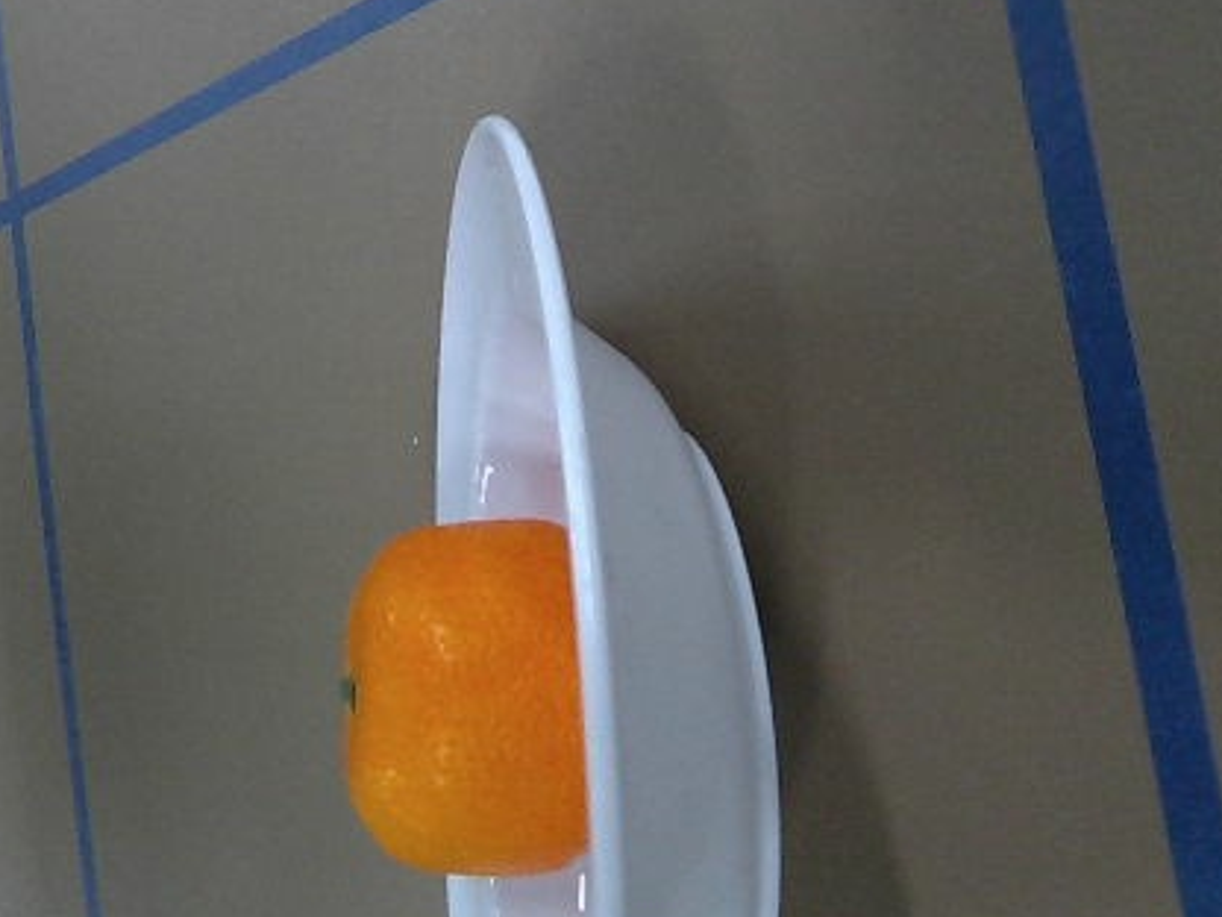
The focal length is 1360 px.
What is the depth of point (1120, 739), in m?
0.230
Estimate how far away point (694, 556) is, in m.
0.198
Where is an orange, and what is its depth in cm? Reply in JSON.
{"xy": [468, 783], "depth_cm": 21.2}
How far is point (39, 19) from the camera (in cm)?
50.8
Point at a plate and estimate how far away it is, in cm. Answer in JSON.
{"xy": [682, 827], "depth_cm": 17.6}
